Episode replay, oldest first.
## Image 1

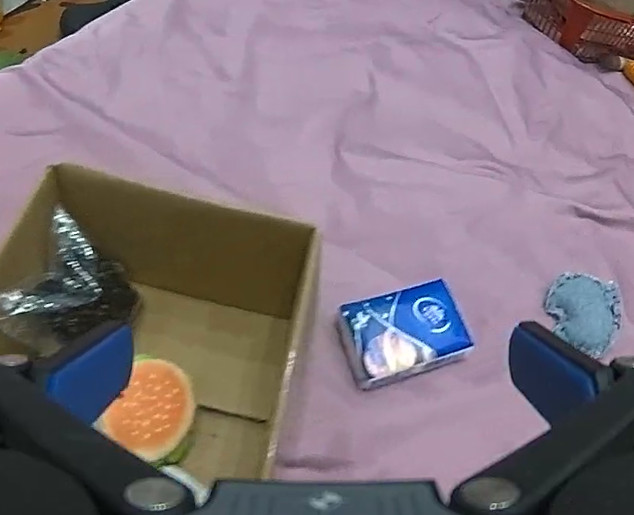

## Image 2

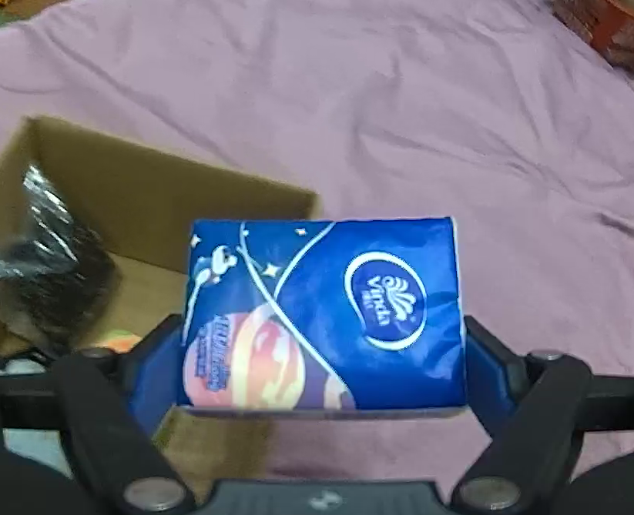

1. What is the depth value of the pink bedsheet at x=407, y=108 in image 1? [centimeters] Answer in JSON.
{"result_cm": 48.6}
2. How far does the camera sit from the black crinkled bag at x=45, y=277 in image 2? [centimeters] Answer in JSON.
{"result_cm": 24.7}
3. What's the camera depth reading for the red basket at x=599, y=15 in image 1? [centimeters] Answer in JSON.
{"result_cm": 54.6}
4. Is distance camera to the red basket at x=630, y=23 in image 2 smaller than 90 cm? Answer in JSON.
{"result": true}
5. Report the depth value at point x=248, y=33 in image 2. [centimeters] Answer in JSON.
{"result_cm": 44.3}
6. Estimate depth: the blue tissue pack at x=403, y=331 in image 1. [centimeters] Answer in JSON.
{"result_cm": 34.2}
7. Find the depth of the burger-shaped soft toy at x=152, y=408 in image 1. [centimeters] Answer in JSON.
{"result_cm": 28.3}
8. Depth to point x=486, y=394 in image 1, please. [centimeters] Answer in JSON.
{"result_cm": 34.6}
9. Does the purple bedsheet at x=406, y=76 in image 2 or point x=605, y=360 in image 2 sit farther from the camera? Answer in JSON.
{"result": "purple bedsheet at x=406, y=76 in image 2"}
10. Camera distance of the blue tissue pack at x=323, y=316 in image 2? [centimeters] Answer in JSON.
{"result_cm": 12.9}
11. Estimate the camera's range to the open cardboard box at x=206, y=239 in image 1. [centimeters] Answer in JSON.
{"result_cm": 31.0}
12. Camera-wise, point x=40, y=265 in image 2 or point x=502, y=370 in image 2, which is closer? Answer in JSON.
{"result": "point x=502, y=370 in image 2"}
